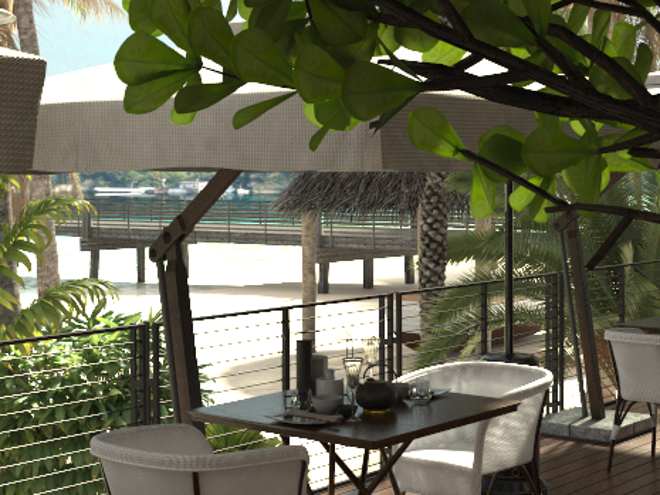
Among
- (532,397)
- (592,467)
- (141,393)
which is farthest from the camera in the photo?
(592,467)

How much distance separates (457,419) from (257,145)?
63.6 inches

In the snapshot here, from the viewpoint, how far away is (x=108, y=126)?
12.7ft

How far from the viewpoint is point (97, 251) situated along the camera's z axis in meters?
47.6

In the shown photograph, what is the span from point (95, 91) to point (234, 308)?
104 ft

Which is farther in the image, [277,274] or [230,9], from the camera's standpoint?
[277,274]

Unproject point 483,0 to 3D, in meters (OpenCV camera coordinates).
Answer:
(0.05, -0.08, 0.38)

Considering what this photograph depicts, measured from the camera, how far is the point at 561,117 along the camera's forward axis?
0.42m

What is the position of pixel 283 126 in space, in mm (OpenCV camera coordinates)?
(-125, -324, 3384)

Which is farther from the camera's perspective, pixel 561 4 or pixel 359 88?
pixel 561 4

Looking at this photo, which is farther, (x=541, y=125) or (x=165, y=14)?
(x=541, y=125)

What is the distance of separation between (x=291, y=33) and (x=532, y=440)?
512 cm

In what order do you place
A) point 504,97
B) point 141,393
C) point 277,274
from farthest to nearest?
point 277,274
point 141,393
point 504,97

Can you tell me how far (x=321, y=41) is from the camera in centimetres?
42

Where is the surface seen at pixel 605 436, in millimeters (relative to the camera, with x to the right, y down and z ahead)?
(1676, 1149, 7604)

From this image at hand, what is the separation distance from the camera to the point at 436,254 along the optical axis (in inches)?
576

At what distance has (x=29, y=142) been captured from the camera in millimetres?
2408

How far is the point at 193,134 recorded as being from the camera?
142 inches

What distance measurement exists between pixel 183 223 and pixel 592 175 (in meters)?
5.02

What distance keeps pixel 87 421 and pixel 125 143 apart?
25.1 feet

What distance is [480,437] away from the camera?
509 cm

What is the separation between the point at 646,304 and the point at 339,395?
363 inches

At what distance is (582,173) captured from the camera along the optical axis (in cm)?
46
